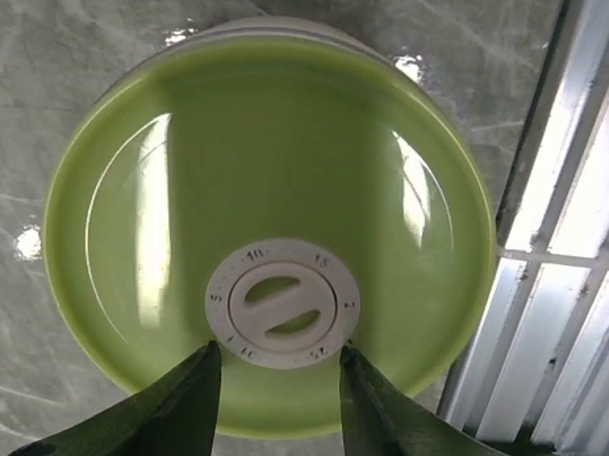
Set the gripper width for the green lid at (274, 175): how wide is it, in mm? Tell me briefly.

The green lid at (274, 175) is approximately 109 mm in width.

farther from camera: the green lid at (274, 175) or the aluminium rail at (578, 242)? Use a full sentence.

Of the two, the green lid at (274, 175) and the aluminium rail at (578, 242), the farther is the aluminium rail.

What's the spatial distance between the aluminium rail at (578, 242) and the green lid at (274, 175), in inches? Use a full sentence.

A straight line from the aluminium rail at (578, 242) to the green lid at (274, 175) would be 5.8 in long.

